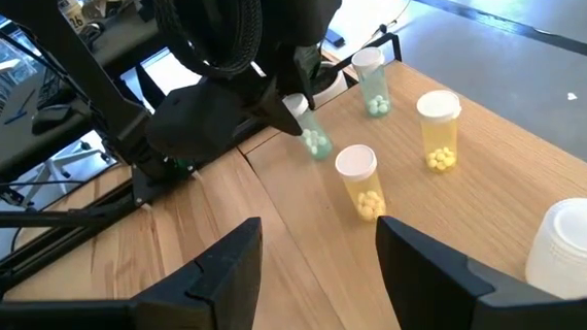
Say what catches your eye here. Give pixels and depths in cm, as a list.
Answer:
- white bottle (575,243): 14.4 cm

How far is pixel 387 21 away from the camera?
228.9 centimetres

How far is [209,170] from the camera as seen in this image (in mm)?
605

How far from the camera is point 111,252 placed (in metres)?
0.561

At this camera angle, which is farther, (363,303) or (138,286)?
(138,286)

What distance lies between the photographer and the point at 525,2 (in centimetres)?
189.6

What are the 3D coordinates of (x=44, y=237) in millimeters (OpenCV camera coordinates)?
(-471, 138, 622)

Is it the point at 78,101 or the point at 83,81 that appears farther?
the point at 78,101

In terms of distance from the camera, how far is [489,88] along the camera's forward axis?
62.63 inches

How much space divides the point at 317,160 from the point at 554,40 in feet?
6.281

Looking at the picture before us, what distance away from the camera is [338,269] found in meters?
0.238

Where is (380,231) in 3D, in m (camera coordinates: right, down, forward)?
(0.027, 0.020, 0.102)

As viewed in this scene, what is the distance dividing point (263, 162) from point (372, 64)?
5.53 inches

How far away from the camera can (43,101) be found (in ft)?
2.948

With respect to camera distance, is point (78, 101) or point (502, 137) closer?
point (502, 137)

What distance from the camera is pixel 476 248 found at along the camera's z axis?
213 millimetres

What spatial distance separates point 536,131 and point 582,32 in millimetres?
683

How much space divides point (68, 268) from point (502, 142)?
668 millimetres
